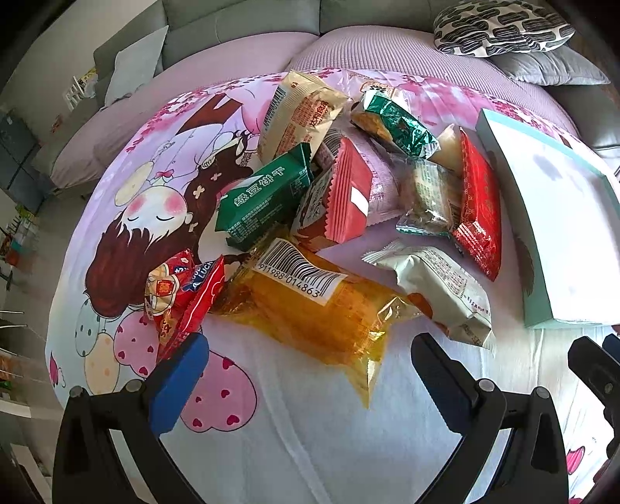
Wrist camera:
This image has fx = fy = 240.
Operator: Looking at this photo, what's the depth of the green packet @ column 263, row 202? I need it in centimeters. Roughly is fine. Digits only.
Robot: 15
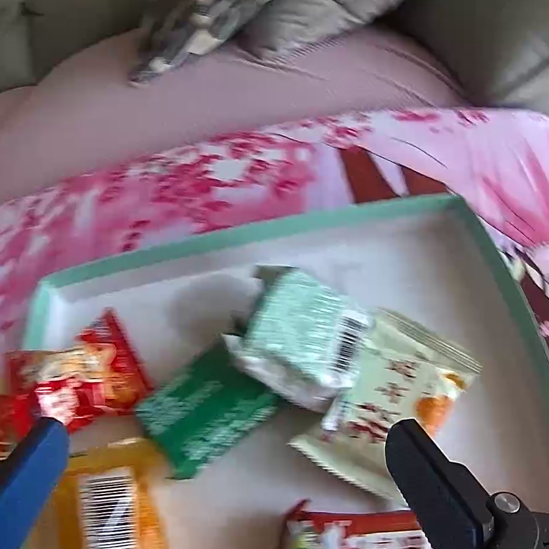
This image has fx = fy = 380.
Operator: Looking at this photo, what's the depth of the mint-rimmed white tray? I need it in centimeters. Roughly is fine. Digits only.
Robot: 23
